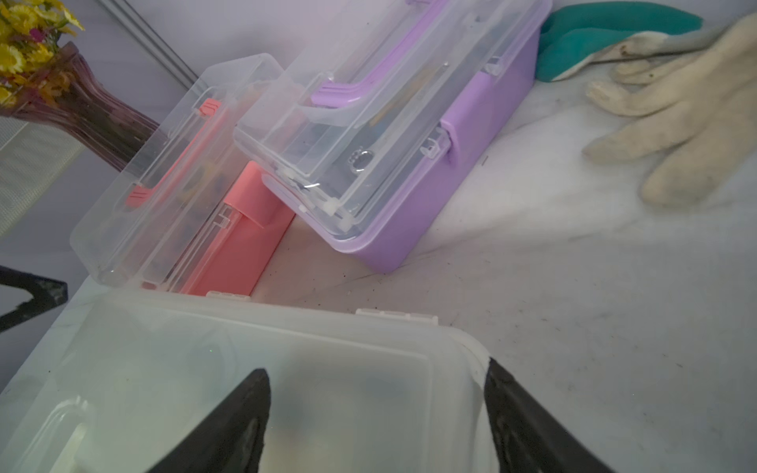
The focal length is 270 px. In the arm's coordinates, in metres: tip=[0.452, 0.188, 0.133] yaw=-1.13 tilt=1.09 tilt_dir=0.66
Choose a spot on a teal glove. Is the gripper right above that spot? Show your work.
Teal glove: pixel (606, 32)
Spot straight below the gripper: (441, 402)
Offset right in the image ≈ 0.189 m
Offset up in the image ≈ 0.258 m
Image right, in the arm's axes = (cos(yaw), sin(yaw)) = (cos(-1.13), sin(-1.13)) = (0.427, -0.904)
Image up, in the arm's axes = (-sin(yaw), cos(yaw)) = (0.904, 0.427)
Move = offset right * image right + offset up * image up = 0.189 * (0.427, -0.904) + 0.258 * (0.904, 0.427) = (0.314, -0.061) m
Target = tip + move = (0.452, 0.188) + (0.314, -0.061) = (0.766, 0.127) m
Distance to move = sqrt(0.314^2 + (-0.061)^2) = 0.320 m
Lined up (within 0.02 m)? 0.320 >= 0.02, so no
